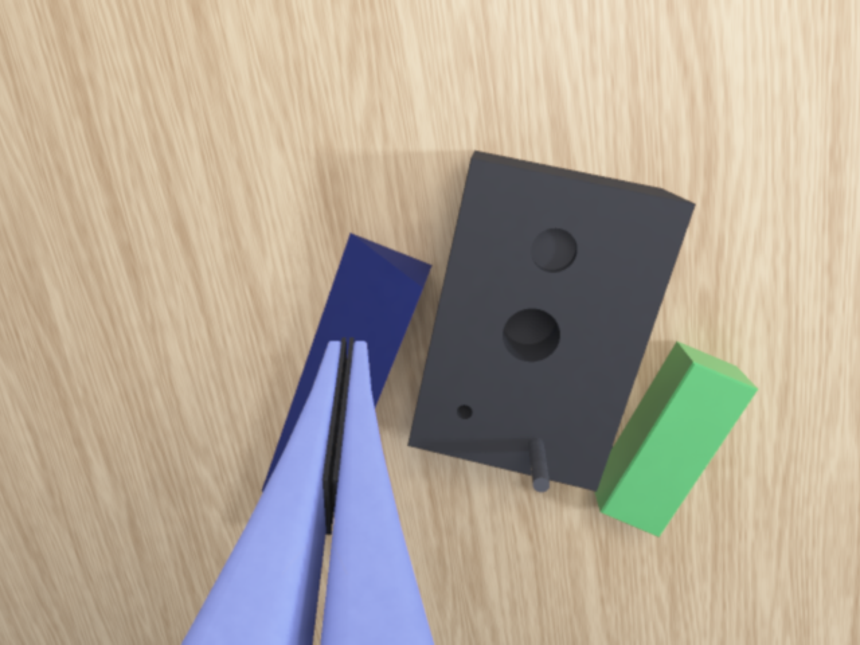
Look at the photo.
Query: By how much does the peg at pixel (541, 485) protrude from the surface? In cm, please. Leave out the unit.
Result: 2.9
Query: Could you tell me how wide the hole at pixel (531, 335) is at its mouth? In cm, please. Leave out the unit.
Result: 2.1
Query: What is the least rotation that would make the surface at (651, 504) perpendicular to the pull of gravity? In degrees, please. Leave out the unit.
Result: 0
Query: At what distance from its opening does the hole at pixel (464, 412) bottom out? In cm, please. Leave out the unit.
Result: 1.0
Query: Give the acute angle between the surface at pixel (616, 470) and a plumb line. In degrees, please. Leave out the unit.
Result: 1
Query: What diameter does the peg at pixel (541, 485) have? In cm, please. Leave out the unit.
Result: 0.6
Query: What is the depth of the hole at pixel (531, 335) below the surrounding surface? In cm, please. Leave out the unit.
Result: 1.9
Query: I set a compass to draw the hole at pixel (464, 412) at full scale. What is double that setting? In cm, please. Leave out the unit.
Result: 0.6
